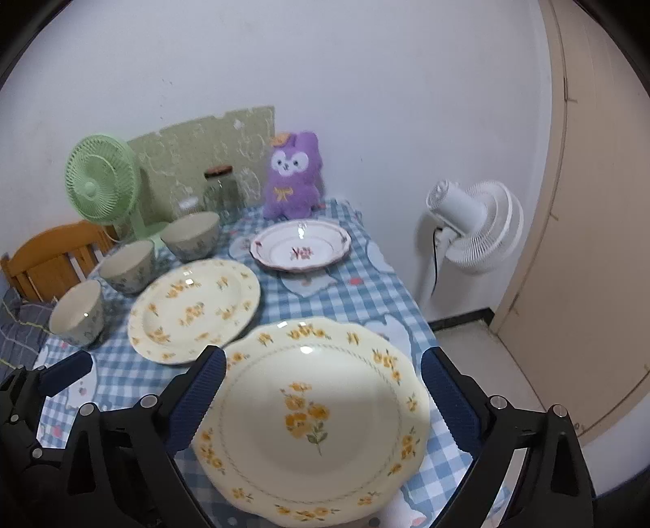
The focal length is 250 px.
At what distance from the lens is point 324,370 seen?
0.826ft

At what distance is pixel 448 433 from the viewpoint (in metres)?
0.187

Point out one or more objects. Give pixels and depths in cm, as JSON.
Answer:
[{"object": "scalloped plate", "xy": [313, 423], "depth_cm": 20.7}]

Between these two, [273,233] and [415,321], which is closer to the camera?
[415,321]

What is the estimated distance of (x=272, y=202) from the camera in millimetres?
551

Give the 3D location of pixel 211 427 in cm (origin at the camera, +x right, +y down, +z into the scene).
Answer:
(-10.1, 13.3, 18.1)

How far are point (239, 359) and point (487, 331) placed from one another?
135.9 centimetres

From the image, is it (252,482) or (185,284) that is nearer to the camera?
(252,482)

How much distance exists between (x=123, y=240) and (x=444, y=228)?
93.9cm

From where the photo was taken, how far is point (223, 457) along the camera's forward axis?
0.161 meters

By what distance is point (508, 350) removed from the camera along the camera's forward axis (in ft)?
3.314

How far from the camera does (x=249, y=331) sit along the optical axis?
12.04 inches

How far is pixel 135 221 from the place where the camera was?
48.9 centimetres

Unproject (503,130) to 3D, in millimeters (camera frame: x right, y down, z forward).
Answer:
(638, -525, 589)

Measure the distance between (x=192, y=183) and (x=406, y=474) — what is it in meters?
0.729

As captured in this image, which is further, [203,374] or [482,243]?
[482,243]

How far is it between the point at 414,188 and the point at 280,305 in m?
0.586

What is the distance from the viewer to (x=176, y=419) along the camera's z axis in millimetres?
61
